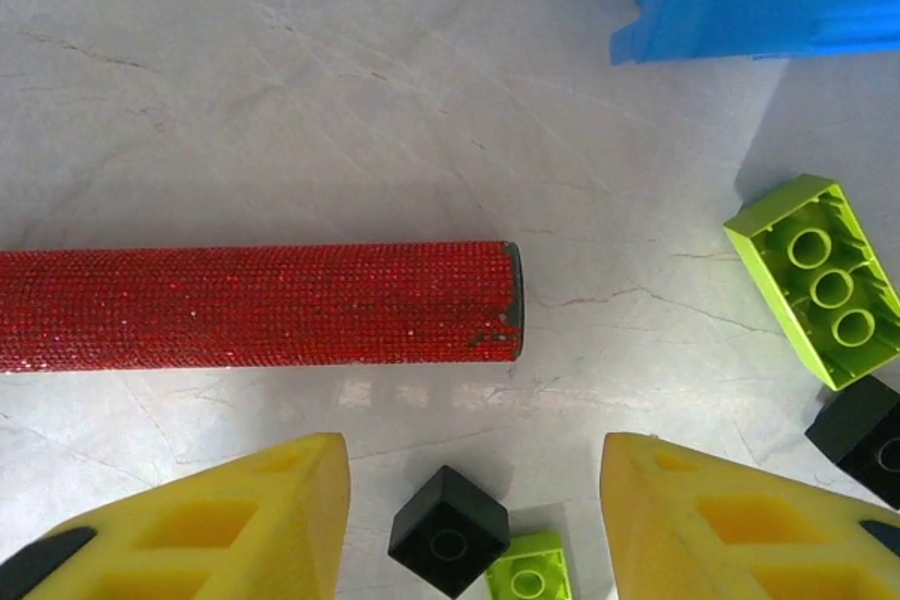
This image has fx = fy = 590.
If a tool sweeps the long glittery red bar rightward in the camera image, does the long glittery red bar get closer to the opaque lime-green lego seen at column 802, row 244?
Yes.

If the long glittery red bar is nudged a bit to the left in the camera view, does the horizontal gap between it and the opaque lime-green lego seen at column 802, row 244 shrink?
No.

